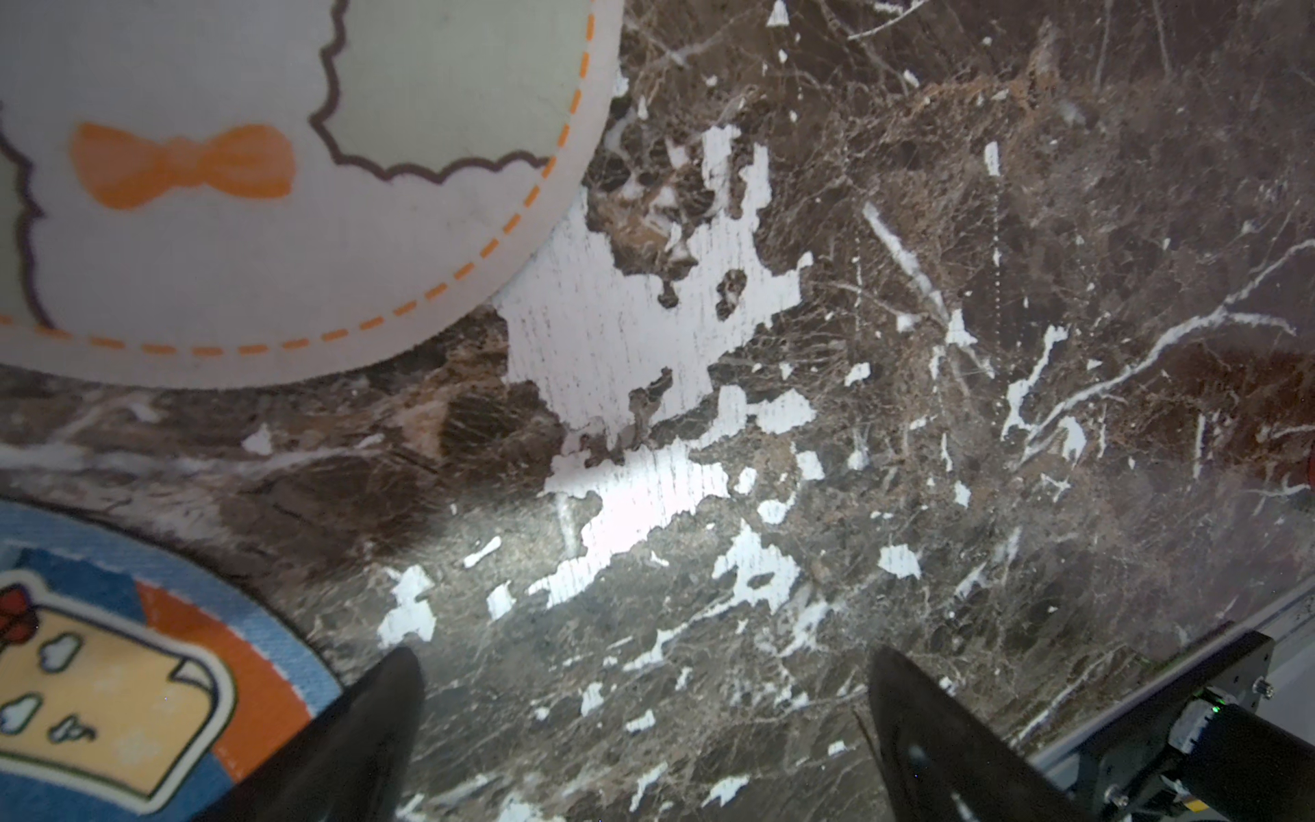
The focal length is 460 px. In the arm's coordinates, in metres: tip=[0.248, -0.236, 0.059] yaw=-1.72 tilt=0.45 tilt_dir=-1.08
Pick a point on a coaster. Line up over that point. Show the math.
Coaster: at (285, 178)
Where the gripper would land: (590, 554)
Gap right in the image ≈ -0.063 m
Gap up in the image ≈ 0.095 m
Image right, in the arm's axes = (cos(yaw), sin(yaw)) = (cos(-1.72), sin(-1.72)) = (-0.149, -0.989)
Image up, in the arm's axes = (-sin(yaw), cos(yaw)) = (0.989, -0.149)
Move = gap right × image right + gap up × image up = -0.063 × (-0.149, -0.989) + 0.095 × (0.989, -0.149) = (0.103, 0.048) m
New position = tip + move = (0.248, -0.236) + (0.103, 0.048) = (0.351, -0.188) m
Distance to move = √(0.103² + 0.048²) = 0.114 m
Lined up already (within 0.02 m)? 0.114 ≥ 0.02, so no
